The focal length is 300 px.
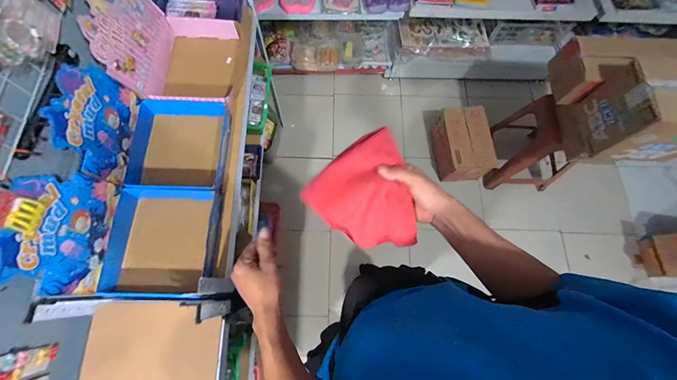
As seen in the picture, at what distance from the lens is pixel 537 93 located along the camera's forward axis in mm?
1727

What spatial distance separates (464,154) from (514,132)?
0.371 metres

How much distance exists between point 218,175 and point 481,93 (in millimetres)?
1576

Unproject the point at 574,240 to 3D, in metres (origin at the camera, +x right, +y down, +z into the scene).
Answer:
(1.190, 0.253, 1.496)

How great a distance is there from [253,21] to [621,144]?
1.228 meters

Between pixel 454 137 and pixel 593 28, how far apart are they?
37.26 inches

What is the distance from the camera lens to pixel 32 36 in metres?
0.503

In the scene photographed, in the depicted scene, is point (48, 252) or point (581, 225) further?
point (581, 225)

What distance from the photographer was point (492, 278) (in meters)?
0.473

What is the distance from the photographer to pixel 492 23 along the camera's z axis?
4.993 ft

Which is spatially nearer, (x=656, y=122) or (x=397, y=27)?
(x=656, y=122)

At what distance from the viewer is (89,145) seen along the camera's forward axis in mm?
623

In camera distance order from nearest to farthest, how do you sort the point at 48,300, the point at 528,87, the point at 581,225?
the point at 48,300 < the point at 581,225 < the point at 528,87

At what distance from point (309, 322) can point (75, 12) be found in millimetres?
1278

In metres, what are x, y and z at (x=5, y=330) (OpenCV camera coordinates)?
(-0.580, 0.245, 0.517)

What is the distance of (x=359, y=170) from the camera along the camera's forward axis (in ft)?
1.560

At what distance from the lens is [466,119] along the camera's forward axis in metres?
1.489

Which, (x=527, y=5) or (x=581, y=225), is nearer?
(x=527, y=5)

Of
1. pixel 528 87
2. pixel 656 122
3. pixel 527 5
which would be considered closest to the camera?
pixel 656 122

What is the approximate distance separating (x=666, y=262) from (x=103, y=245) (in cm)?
207.6

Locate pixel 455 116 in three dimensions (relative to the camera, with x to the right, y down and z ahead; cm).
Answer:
(57.7, -36.3, 146.2)

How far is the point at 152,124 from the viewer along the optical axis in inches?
31.91

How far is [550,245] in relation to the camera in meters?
1.518
